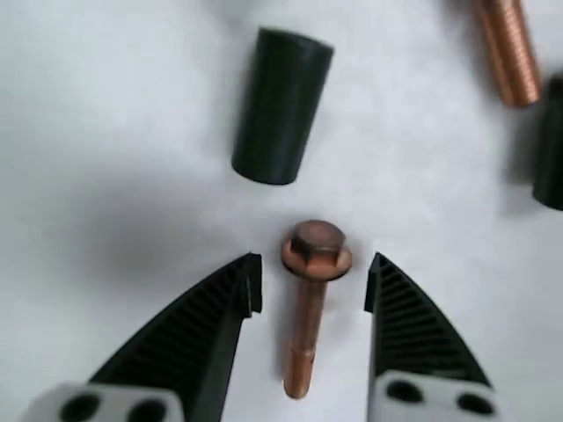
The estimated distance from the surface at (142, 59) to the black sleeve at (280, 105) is 0.042m.
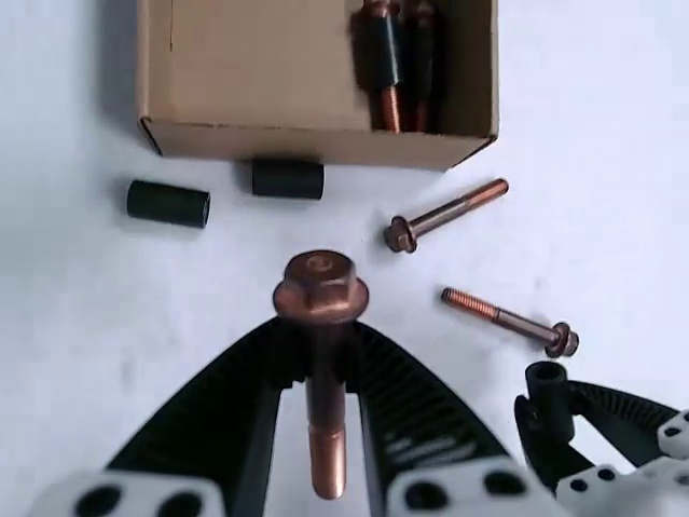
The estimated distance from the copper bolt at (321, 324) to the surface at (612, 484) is 0.133m.
